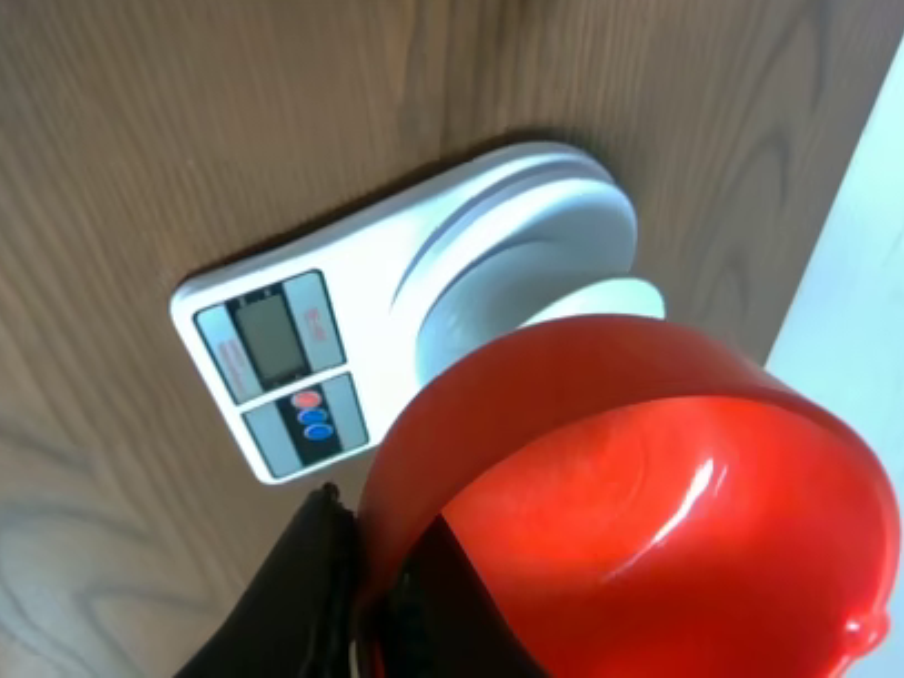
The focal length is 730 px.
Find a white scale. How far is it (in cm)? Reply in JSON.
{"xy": [325, 325], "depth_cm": 31.7}
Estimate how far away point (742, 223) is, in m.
0.49
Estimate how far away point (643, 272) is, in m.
0.46
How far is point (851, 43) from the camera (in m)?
0.42
